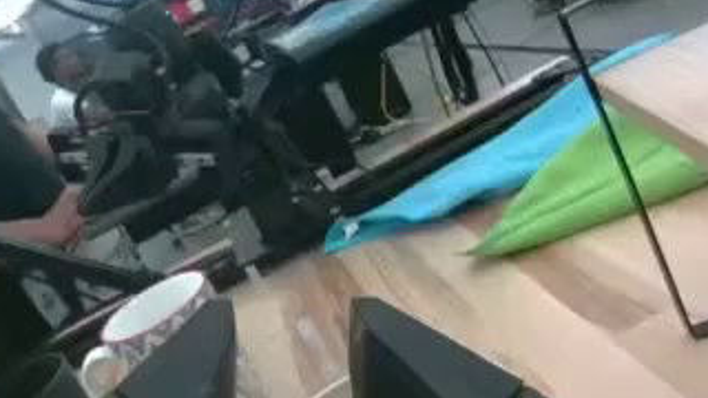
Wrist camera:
> For this image, determine the depth of the spot at pixel (580, 116). Report lengths in cm. Round it.
70 centimeters
> Is the spot at pixel (463, 7) further back in the scene than the spot at pixel (82, 334)?
yes
> What depth does the camera see the spot at pixel (211, 116) at (cm)? Round it.
67 centimeters
